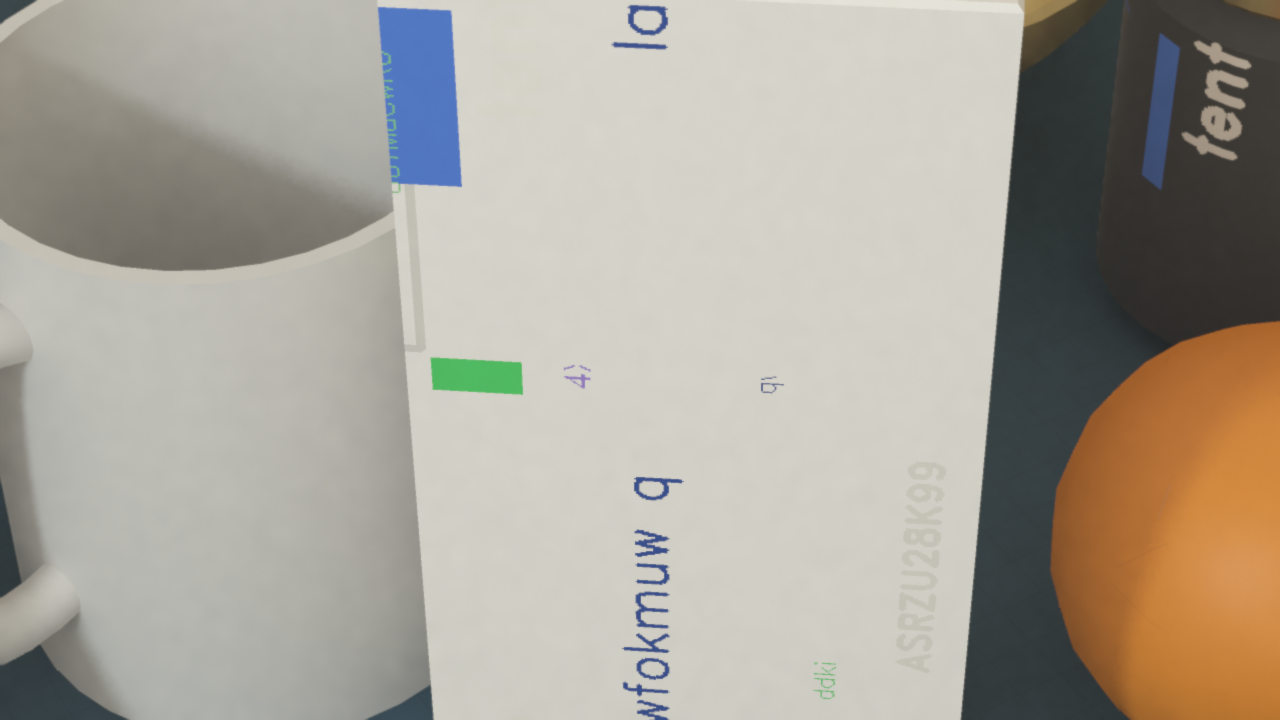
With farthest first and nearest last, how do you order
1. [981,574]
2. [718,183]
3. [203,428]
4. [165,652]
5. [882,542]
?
1. [981,574]
2. [165,652]
3. [203,428]
4. [882,542]
5. [718,183]

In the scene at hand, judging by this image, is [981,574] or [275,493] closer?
[275,493]

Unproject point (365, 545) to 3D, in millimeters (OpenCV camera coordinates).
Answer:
(-44, 30, 495)

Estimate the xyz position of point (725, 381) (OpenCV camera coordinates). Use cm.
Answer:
(1.1, 0.3, 39.7)

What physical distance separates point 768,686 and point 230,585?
0.333ft

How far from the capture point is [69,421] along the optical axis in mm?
477

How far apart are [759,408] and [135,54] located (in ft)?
0.543

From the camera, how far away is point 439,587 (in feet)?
1.403

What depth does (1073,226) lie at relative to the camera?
0.616 m

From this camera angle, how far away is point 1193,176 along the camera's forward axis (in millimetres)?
554

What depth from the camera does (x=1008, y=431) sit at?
572mm

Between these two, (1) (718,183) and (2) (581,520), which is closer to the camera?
(1) (718,183)

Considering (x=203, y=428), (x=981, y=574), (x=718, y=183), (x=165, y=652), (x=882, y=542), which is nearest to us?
(x=718, y=183)

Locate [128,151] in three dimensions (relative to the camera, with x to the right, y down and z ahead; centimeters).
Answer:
(-8.7, -3.6, 53.0)

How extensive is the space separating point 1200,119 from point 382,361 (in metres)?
0.161

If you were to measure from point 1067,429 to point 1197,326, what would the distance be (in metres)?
0.031

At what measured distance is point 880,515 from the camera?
411mm

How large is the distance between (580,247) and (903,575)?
6.9cm

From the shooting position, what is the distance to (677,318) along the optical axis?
1.282ft

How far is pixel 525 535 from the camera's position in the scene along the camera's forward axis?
0.419 meters

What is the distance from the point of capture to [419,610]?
513mm

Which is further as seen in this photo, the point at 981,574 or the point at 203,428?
the point at 981,574
